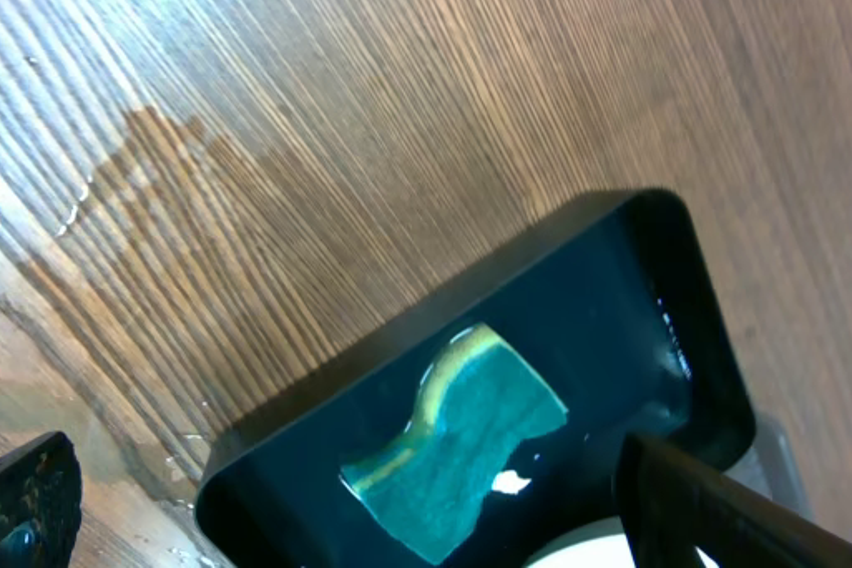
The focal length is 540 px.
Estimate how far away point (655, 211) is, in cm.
26.3
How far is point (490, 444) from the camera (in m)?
0.273
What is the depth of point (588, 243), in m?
0.285
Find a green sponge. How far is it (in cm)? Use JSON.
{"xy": [489, 404], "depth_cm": 26.7}
